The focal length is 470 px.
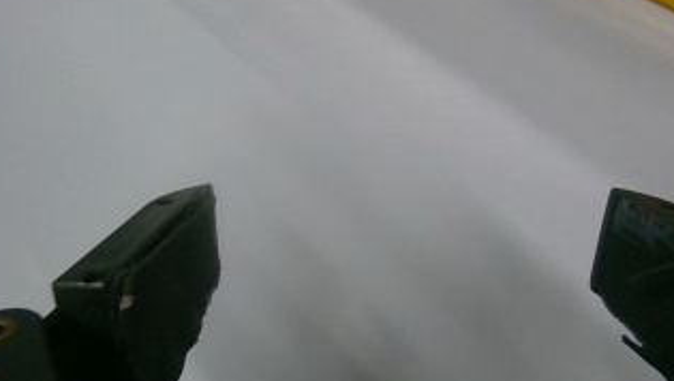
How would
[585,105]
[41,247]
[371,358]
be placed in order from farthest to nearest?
[585,105]
[41,247]
[371,358]

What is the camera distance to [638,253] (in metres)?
0.08

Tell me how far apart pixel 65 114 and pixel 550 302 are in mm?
220

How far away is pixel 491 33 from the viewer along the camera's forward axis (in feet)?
0.78

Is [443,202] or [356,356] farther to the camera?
[443,202]

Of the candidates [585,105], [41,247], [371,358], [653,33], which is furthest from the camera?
[653,33]

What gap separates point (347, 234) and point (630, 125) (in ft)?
0.46

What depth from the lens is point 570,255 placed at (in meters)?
0.17

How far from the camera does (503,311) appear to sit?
0.16 meters

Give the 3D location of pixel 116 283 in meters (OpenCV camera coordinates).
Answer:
(-0.030, 0.013, 0.065)

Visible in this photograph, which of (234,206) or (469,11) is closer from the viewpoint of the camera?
(234,206)

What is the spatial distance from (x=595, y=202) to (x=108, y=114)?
0.22 meters

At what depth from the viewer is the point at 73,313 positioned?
6.5 centimetres

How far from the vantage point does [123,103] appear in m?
0.22

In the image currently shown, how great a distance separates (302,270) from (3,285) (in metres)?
0.11

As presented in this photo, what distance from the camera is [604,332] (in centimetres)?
15.9

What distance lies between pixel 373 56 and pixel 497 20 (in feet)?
0.24

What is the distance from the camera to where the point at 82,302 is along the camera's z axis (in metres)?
0.06

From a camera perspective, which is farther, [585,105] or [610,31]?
[610,31]

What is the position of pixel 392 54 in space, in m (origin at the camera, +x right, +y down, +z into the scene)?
(0.028, -0.068, 0.231)

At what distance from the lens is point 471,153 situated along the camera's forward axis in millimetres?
199

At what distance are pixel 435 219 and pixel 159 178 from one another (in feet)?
0.38

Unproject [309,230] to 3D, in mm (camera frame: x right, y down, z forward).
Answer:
(-11, 15, 182)
